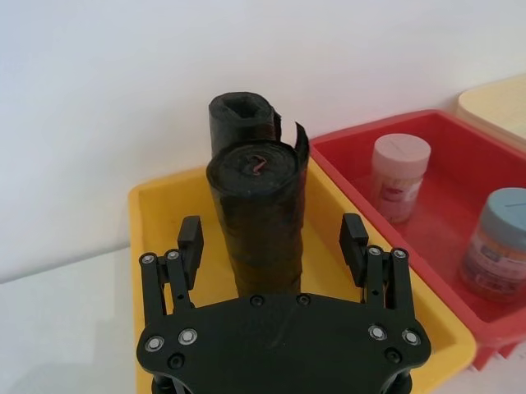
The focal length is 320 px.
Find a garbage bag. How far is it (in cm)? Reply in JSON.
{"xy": [258, 222], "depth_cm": 15.0}
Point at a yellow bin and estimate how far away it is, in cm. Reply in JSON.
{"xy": [156, 213], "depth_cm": 31.8}
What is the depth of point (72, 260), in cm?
33.6
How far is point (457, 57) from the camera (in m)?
0.38
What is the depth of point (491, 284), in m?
0.26
